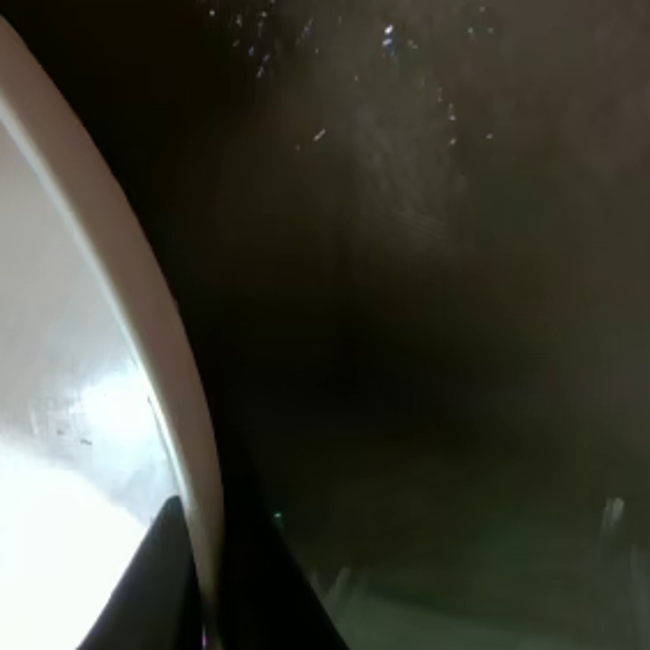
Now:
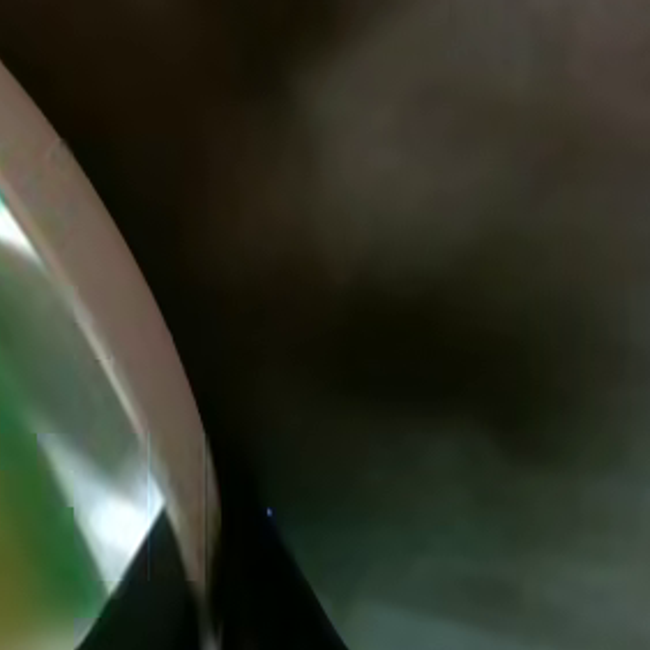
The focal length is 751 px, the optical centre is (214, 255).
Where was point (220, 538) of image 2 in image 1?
on the gripper
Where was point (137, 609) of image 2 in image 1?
on the gripper
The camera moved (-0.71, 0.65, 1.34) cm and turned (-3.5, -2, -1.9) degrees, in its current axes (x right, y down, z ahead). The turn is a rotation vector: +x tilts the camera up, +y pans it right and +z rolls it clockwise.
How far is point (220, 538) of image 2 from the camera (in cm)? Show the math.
In image 1: it moves with the camera, so can't triangulate
Estimated depth ≈ 8.4 cm
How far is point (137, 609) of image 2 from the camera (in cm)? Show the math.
In image 1: it moves with the camera, so can't triangulate
Estimated depth ≈ 6.4 cm
